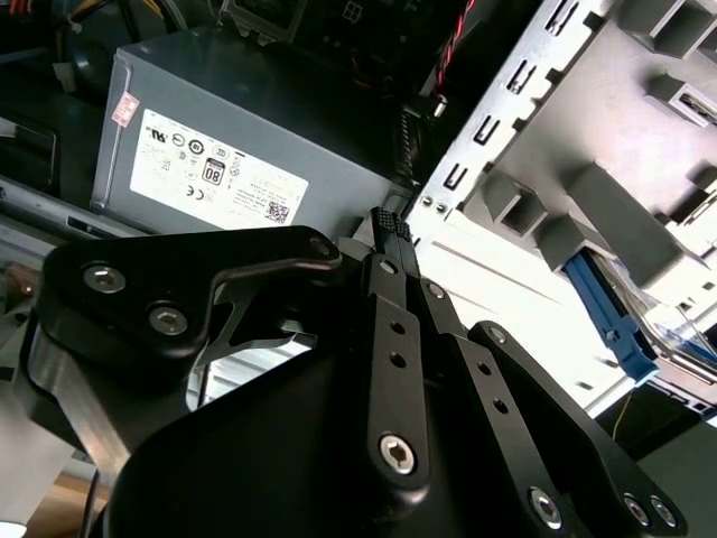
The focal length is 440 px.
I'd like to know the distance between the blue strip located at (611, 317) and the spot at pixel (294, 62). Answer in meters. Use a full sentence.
The vector from the blue strip located at (611, 317) to the spot at pixel (294, 62) has a length of 0.266 meters.
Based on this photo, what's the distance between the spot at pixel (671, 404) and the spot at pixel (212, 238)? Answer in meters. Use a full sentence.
In the real scene, the spot at pixel (671, 404) and the spot at pixel (212, 238) are separated by 2.026 meters, point to point.
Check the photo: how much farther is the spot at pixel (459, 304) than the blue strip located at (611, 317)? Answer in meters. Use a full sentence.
The difference in camera distance, the spot at pixel (459, 304) minus the blue strip located at (611, 317), is 0.146 meters.
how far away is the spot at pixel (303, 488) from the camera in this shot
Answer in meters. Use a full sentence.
Measured from the camera, the spot at pixel (303, 488) is 0.062 meters away.
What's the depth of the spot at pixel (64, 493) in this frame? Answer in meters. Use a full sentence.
In camera coordinates, the spot at pixel (64, 493) has a depth of 0.678 meters.
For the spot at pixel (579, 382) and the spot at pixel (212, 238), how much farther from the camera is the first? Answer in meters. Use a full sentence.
The camera's distance to the spot at pixel (579, 382) is greater than its distance to the spot at pixel (212, 238) by 0.390 meters.
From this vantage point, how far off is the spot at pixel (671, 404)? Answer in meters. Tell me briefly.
The depth of the spot at pixel (671, 404) is 1.640 meters.
